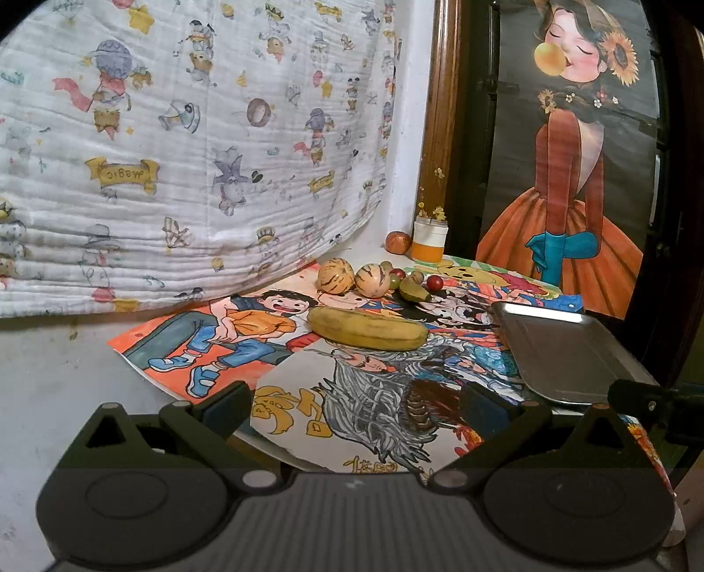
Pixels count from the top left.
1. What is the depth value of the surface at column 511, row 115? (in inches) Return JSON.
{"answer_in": 32.3}
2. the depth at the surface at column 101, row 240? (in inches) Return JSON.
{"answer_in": 8.1}
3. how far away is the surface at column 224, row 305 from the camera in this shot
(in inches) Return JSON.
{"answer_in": 14.4}
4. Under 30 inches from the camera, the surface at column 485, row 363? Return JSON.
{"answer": true}
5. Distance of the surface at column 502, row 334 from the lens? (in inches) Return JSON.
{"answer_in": 16.2}
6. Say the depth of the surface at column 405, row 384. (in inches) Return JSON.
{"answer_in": 10.5}
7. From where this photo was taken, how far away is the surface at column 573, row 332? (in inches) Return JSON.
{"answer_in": 16.8}
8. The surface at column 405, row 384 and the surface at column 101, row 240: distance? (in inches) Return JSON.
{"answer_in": 11.2}
